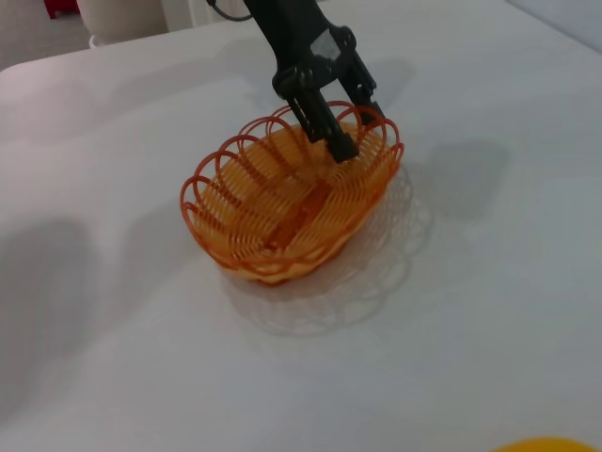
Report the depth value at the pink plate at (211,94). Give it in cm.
I don't see any pink plate in this image.
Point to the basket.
(245,235)
